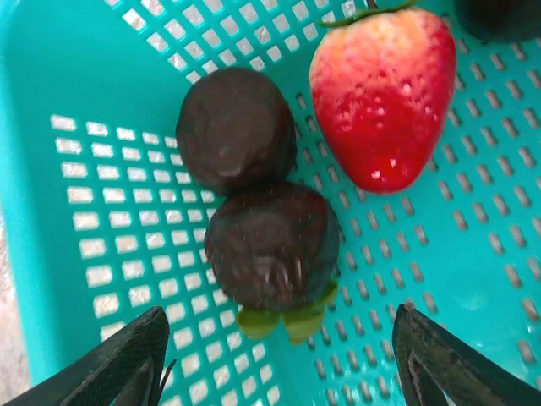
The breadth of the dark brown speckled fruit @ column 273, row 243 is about 5.6 cm.
